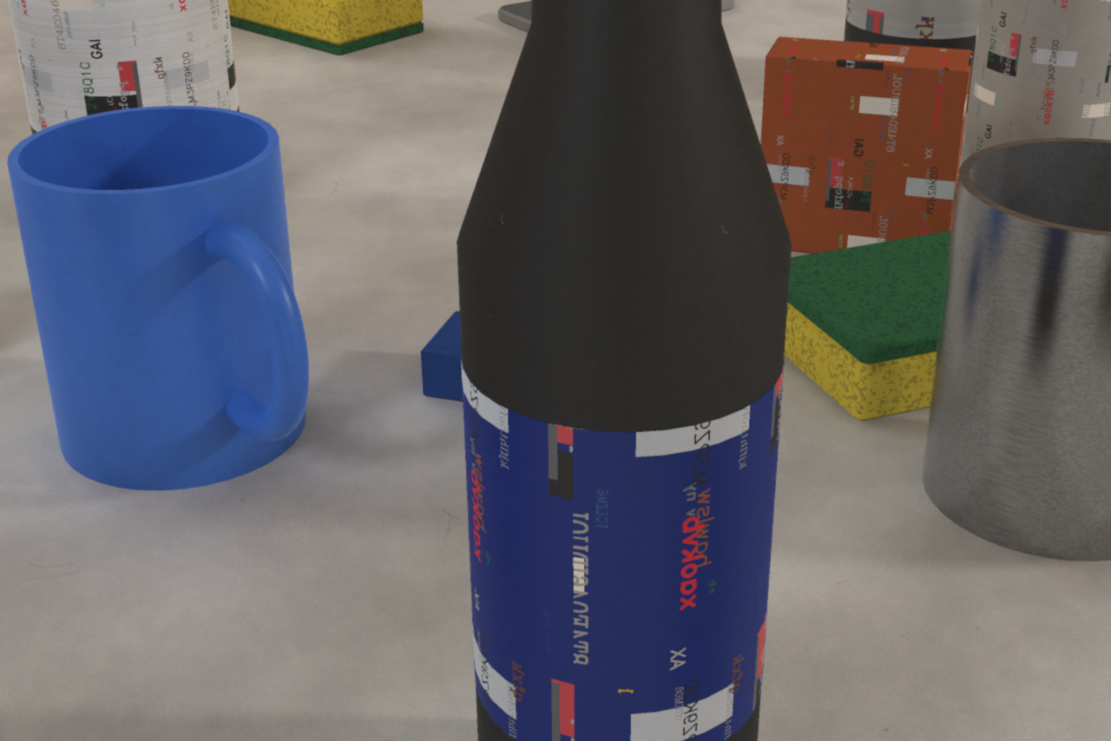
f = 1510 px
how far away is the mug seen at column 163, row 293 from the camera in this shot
42.8 centimetres

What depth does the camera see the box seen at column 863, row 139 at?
58.4 centimetres

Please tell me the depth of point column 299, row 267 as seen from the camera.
60.4 centimetres

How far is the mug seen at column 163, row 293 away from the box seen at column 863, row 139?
28.6 centimetres

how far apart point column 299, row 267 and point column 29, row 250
17.4 centimetres

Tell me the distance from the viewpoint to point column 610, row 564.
26.9 centimetres

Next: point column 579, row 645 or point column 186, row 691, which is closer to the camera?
point column 579, row 645

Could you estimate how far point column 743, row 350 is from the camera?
25.7 centimetres

